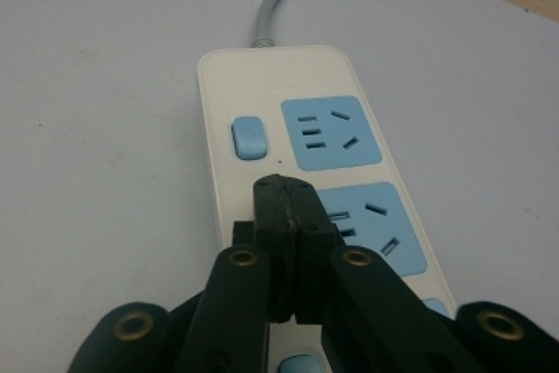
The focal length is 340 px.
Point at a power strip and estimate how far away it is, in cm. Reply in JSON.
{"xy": [291, 123], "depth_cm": 13.3}
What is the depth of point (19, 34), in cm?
18.1
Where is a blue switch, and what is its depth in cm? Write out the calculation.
Position in the image: (250, 142)
Edge pixels: (233, 138), (264, 138)
Size in the image = 264 - 233 = 31 px
Real size: about 1.2 cm
Distance = focal length * real size / size in the image = 340 * 1.2 / 31 = 13.2 cm
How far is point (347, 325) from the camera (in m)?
0.063
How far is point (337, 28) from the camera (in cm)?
21.0
